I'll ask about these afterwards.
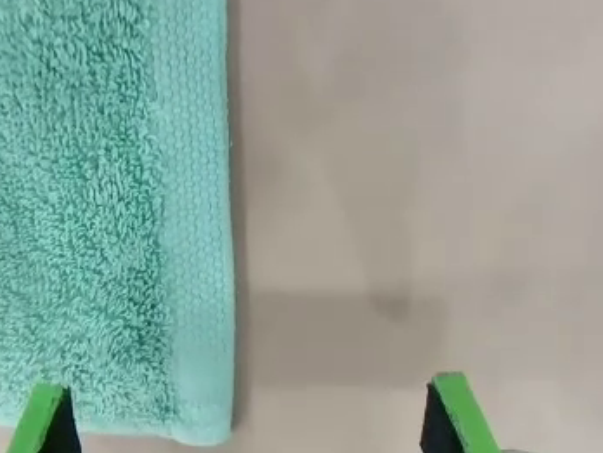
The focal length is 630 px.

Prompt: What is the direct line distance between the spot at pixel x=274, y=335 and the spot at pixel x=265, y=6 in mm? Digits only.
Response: 83

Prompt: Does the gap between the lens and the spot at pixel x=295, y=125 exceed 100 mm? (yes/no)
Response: Yes.

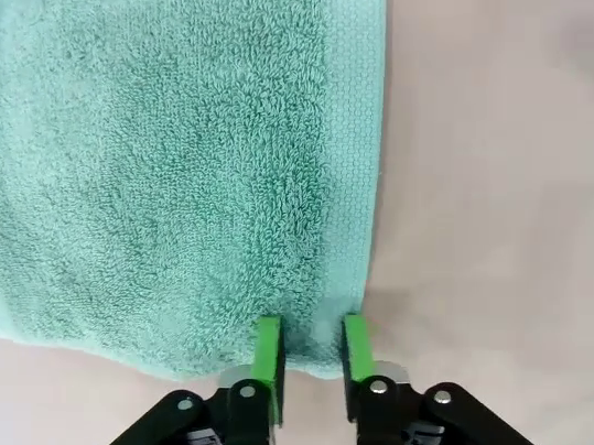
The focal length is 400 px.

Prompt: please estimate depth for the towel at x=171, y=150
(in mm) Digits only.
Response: 137

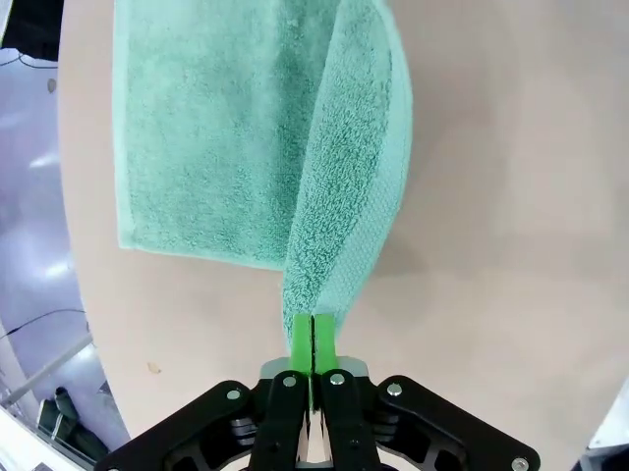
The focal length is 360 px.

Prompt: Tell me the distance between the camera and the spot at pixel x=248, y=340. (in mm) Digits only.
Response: 309

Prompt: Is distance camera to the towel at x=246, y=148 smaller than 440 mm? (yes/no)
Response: Yes.

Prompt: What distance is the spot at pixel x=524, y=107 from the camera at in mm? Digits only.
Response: 195

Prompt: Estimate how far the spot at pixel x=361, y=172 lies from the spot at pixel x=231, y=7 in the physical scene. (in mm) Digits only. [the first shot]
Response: 49

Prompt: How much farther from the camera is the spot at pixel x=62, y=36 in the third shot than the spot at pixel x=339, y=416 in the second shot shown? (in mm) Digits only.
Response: 94

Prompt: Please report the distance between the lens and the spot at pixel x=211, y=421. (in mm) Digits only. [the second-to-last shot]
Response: 96

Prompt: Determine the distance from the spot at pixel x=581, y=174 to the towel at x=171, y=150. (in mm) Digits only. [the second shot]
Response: 153

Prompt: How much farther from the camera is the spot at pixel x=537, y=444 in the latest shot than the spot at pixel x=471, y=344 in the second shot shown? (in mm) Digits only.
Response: 117

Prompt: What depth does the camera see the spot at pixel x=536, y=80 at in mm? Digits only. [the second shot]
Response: 116

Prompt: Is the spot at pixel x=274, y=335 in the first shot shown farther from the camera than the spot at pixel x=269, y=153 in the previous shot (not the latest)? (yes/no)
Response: Yes.

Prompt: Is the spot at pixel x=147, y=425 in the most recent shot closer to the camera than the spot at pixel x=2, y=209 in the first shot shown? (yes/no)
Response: No.

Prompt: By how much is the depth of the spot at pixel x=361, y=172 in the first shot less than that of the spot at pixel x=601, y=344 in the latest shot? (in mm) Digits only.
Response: 76

